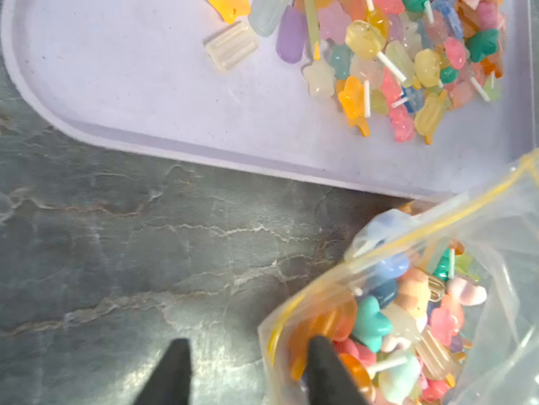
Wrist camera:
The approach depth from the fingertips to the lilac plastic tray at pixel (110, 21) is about 7.8 cm.
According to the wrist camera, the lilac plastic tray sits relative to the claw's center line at 8.2 cm up.
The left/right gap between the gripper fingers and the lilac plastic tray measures 5.2 cm left.
